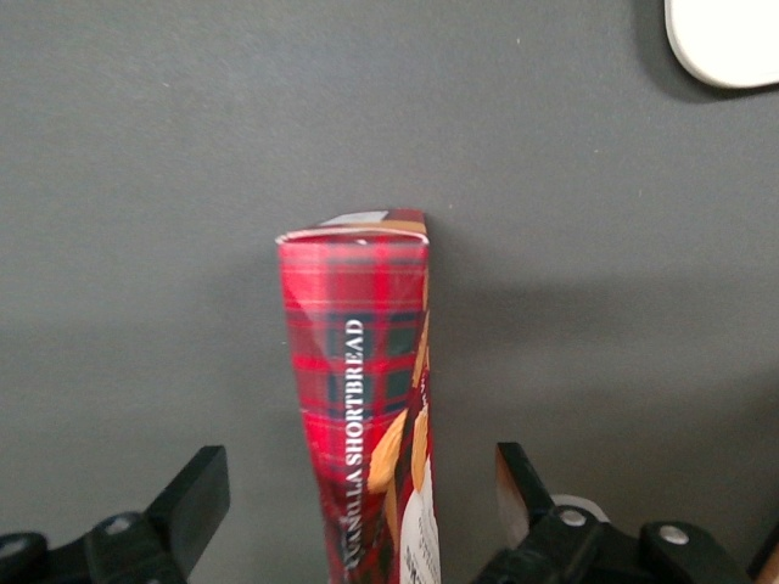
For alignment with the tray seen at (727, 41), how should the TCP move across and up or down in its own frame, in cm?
Shift 15.7 centimetres to the right and 15.4 centimetres up.

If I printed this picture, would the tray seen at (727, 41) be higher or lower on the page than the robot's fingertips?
The tray seen at (727, 41) is higher in the picture.

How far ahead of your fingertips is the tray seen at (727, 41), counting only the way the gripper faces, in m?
0.065 metres along the approach axis.

